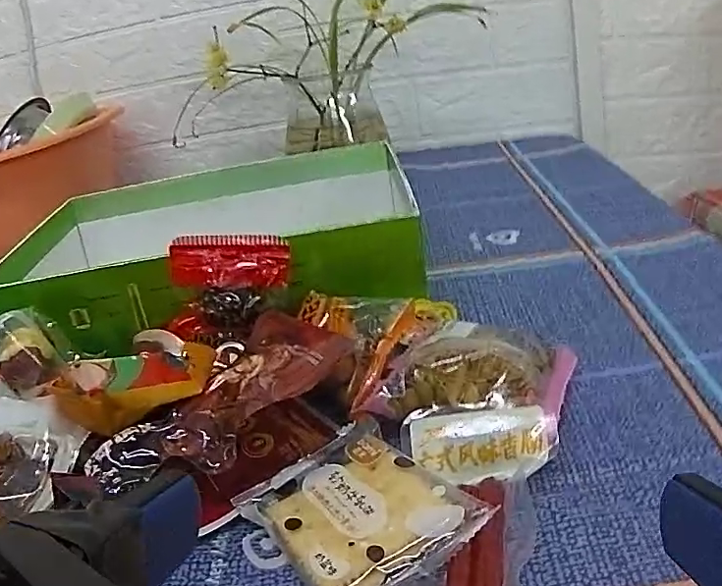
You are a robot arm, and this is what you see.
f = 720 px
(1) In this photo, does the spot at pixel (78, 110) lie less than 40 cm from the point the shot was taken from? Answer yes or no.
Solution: no
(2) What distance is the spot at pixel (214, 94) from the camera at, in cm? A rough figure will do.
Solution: about 85 cm
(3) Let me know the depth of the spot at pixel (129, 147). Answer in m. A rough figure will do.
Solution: about 0.87 m
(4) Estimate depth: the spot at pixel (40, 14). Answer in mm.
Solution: about 806 mm
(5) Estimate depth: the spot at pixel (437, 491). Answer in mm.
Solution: about 255 mm
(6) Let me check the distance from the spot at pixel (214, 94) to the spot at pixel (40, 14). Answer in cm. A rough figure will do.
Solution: about 25 cm
